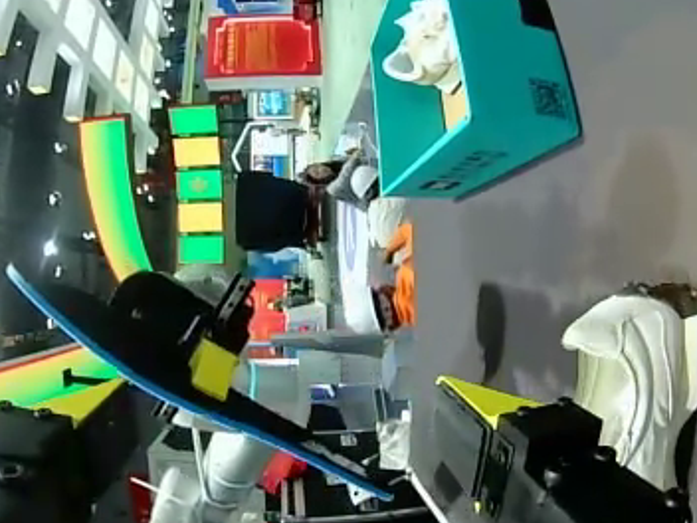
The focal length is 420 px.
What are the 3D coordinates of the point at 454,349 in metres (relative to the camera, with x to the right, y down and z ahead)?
(0.200, 0.164, 0.755)

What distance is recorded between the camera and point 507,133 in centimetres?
39.4

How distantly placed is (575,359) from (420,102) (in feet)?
1.758

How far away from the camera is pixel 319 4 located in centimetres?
664.2

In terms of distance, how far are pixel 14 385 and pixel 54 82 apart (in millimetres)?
5332

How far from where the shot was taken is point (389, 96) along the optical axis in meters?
0.732

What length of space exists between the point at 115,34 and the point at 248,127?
11.455ft

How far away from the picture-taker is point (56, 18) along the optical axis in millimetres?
5023

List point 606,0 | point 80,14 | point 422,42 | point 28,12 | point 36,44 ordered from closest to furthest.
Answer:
point 606,0 < point 422,42 < point 28,12 < point 36,44 < point 80,14

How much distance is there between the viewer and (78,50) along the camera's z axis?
5829 mm

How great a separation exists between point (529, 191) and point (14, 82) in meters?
7.551

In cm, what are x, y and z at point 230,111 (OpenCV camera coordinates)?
(-231.3, -300.7, 779.8)

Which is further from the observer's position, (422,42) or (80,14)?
(80,14)

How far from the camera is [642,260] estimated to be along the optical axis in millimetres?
310

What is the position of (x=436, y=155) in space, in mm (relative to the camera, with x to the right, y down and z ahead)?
(104, -121, 470)

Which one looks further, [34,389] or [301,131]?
[301,131]

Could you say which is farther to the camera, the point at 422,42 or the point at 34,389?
the point at 34,389

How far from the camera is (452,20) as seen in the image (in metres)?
0.364

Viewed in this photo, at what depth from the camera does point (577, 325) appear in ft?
0.854

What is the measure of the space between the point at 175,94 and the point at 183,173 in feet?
6.004

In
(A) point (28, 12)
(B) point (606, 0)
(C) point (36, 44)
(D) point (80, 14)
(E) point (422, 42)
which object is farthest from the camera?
(D) point (80, 14)

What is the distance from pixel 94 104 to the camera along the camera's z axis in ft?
21.982

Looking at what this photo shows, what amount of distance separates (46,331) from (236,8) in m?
7.085
